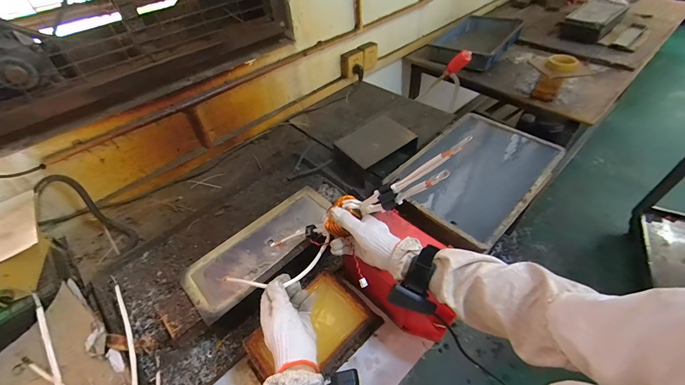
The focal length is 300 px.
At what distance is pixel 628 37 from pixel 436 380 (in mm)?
2111

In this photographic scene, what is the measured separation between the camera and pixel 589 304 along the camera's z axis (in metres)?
0.279

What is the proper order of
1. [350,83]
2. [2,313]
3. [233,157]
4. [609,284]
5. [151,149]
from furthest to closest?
[609,284] > [350,83] > [233,157] > [151,149] > [2,313]

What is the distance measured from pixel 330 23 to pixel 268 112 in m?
0.392

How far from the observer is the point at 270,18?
0.932m

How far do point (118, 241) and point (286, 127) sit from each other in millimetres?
626

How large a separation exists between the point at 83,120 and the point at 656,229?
2504 mm

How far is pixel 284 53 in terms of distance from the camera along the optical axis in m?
1.027

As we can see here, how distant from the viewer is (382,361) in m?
0.544

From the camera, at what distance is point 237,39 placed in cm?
90.2

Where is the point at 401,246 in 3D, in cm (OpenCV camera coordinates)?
(9.0, 8.3, 46.0)

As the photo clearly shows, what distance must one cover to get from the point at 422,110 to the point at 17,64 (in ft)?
3.737

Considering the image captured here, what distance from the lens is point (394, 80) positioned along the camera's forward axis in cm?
162.0

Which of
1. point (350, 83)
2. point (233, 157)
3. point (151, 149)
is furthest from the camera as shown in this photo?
point (350, 83)

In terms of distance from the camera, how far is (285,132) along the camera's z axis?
110.3cm

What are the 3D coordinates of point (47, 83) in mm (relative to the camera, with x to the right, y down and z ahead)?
(-713, -264, 725)

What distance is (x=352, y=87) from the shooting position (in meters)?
1.339

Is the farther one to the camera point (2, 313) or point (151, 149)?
point (151, 149)

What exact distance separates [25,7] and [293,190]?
680mm

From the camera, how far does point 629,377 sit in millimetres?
244

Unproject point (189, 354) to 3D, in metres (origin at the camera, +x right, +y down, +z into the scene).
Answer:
(-0.295, 0.314, 0.578)

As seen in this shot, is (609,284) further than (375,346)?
Yes

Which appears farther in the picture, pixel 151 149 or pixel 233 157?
pixel 233 157
